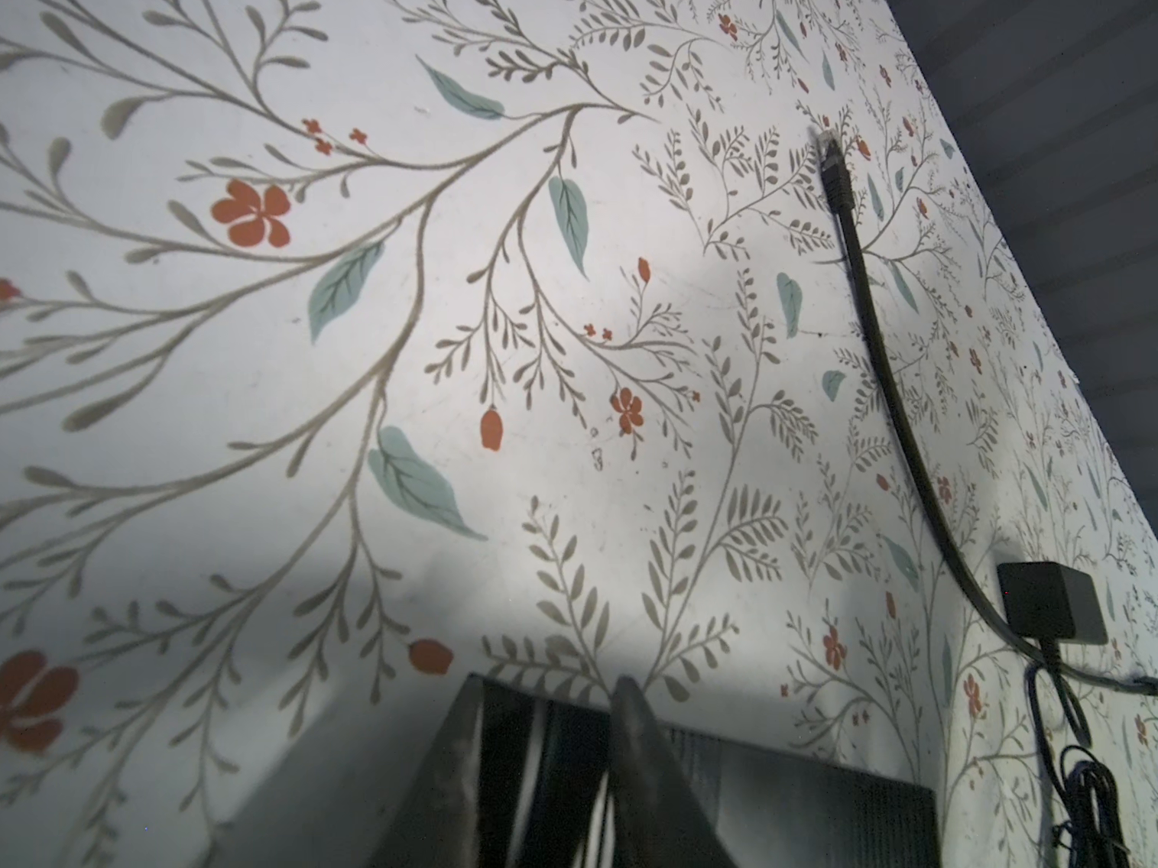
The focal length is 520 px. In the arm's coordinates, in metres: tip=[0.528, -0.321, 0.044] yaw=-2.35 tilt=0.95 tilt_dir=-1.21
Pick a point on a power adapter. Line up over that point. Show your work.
Power adapter: pixel (1048, 610)
Spot straight below the gripper: (539, 711)
Gap right in the picture ~ 0.302 m
Gap up in the picture ~ 0.019 m
Picture right, in the arm's axes = (cos(yaw), sin(yaw)) = (cos(-2.35), sin(-2.35)) = (-0.703, -0.711)
Picture up, in the arm's axes = (-sin(yaw), cos(yaw)) = (0.711, -0.703)
Move = gap right * picture right + gap up * picture up = 0.302 * (-0.703, -0.711) + 0.019 * (0.711, -0.703) = (-0.199, -0.228) m
Goal = tip + move = (0.528, -0.321) + (-0.199, -0.228) = (0.329, -0.549) m
Length of the move = sqrt((-0.199)**2 + (-0.228)**2) = 0.303 m
Lined up already (within 0.02 m)? 0.303 >= 0.02, so no
